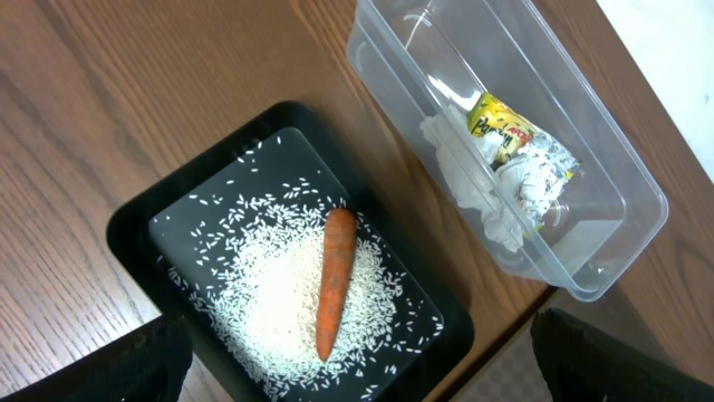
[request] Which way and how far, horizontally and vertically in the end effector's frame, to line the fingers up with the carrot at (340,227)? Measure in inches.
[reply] left by 0.6 in, down by 3.3 in
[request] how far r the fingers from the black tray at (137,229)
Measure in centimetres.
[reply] about 27.2 cm
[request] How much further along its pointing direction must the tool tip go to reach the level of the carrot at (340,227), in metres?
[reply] about 0.201 m
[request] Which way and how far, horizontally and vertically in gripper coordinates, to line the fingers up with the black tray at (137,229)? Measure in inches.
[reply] left by 7.2 in, down by 3.1 in
